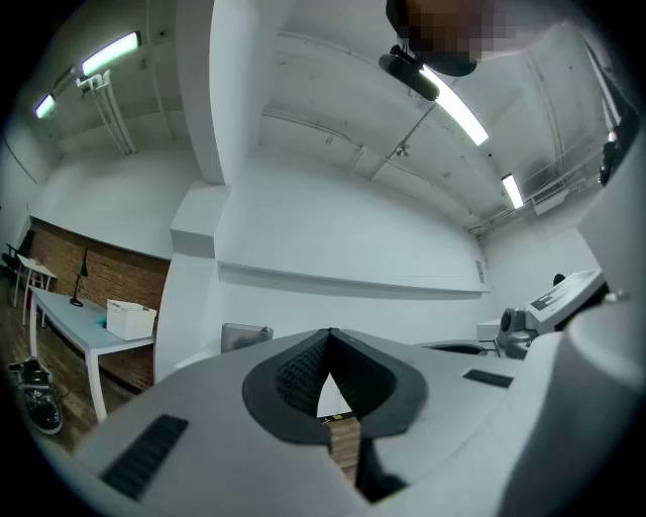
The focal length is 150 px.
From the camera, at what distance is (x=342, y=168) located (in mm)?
1964

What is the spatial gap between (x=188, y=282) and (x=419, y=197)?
10.621 feet

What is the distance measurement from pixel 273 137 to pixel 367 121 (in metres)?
1.143

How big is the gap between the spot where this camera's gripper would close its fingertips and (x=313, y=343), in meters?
0.029

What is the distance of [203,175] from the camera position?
39.14 inches

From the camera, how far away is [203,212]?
0.996 m

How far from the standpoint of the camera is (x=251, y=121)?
1158 millimetres

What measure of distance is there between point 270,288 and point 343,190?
4.708 feet

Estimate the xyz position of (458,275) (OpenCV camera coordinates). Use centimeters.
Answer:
(232.5, 32.4, 215.8)

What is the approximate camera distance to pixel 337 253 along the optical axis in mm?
1478

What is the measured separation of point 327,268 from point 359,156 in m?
1.500

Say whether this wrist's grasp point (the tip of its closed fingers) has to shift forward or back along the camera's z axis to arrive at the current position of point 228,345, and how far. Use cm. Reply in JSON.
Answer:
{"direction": "forward", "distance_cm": 69.4}

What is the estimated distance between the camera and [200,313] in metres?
0.899

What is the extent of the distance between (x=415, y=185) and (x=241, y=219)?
2.448m

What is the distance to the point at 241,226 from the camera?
124.8cm

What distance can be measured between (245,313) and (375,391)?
1391 millimetres

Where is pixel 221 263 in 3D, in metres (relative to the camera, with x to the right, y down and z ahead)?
(-0.874, 0.054, 1.137)

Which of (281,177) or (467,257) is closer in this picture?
(281,177)

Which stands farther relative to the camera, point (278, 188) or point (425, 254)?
point (425, 254)

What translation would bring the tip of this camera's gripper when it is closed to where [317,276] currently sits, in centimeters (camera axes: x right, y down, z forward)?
(-8.1, 12.1, 124.1)

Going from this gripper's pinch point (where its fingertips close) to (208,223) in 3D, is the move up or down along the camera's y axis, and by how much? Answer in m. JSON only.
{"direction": "up", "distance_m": 0.307}

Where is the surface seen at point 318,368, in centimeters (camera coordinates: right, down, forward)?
(-0.5, 7.4, 8.8)

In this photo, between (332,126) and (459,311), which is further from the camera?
(459,311)

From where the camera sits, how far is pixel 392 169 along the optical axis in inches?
73.77

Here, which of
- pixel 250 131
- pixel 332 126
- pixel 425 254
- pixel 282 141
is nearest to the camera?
pixel 250 131

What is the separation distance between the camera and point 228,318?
3.655 ft

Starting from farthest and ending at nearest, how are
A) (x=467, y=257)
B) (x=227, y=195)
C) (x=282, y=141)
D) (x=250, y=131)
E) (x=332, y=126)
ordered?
(x=467, y=257) > (x=282, y=141) > (x=332, y=126) > (x=250, y=131) > (x=227, y=195)
